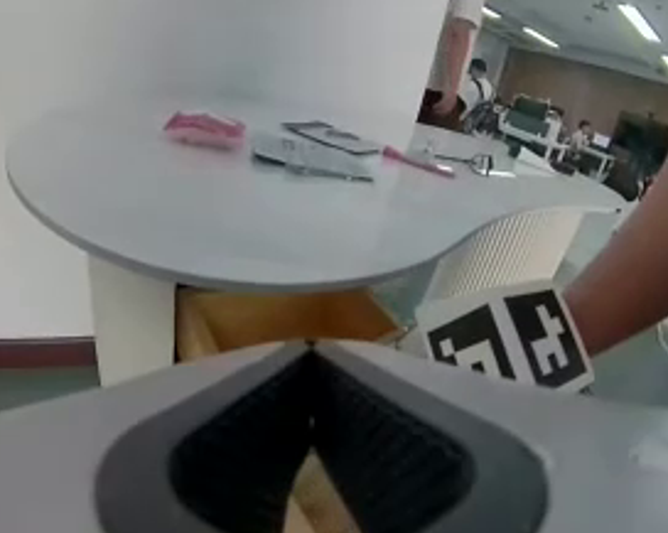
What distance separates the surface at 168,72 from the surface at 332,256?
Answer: 576 mm
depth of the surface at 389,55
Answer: 819 mm
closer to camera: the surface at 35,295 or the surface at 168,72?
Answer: the surface at 168,72
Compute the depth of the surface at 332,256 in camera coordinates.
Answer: 269 mm
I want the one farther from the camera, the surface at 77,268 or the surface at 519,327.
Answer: the surface at 77,268
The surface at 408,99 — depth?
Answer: 936 mm
